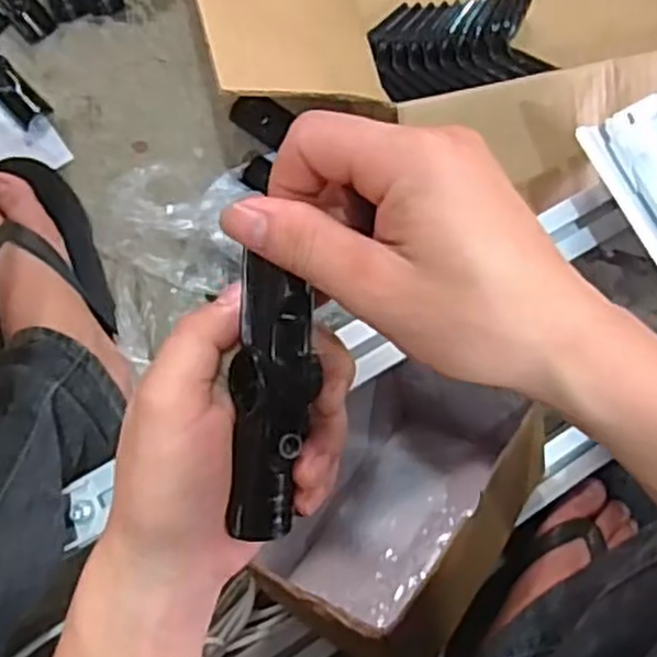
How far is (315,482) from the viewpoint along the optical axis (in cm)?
31.3

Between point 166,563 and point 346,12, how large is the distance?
1.506 ft

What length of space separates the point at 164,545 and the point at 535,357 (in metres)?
0.152

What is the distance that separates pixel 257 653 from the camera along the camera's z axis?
0.620 m

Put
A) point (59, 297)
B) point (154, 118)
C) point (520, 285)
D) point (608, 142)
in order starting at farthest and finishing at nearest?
point (154, 118) → point (59, 297) → point (608, 142) → point (520, 285)

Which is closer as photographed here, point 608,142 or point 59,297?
point 608,142

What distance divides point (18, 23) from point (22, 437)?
0.427 meters

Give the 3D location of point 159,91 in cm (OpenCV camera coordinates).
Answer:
(-15.3, -21.8, 74.2)

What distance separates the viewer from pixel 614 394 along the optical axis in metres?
0.244

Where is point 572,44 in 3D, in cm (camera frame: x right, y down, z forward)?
(21.1, -24.3, 67.3)

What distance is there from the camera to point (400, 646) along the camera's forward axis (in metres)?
0.476

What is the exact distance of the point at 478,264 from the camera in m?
0.247

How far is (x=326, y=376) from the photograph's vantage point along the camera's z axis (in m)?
0.321

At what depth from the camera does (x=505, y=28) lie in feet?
2.094

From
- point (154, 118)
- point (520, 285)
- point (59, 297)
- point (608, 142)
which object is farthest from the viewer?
point (154, 118)

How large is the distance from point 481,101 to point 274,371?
1.247ft

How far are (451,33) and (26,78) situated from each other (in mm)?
384

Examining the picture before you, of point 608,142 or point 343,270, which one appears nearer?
point 343,270

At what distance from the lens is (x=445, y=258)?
249mm

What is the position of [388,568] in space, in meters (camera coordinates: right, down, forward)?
(0.045, 0.177, 0.584)

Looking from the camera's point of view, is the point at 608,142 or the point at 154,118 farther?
the point at 154,118

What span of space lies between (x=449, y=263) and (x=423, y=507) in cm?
39.9

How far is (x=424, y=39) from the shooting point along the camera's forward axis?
24.83 inches
